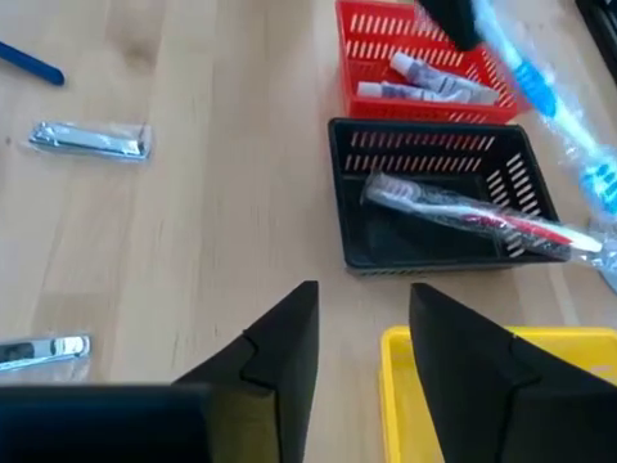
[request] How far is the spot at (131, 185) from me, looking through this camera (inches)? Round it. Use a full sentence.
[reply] The spot at (131, 185) appears at a camera distance of 12 in.
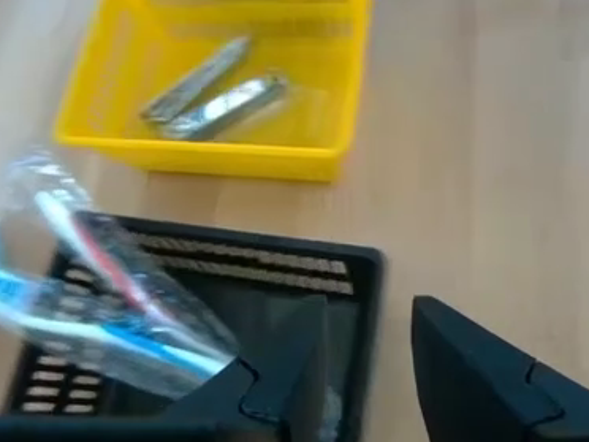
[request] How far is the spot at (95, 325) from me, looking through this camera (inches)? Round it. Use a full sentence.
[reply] The spot at (95, 325) appears at a camera distance of 9 in.
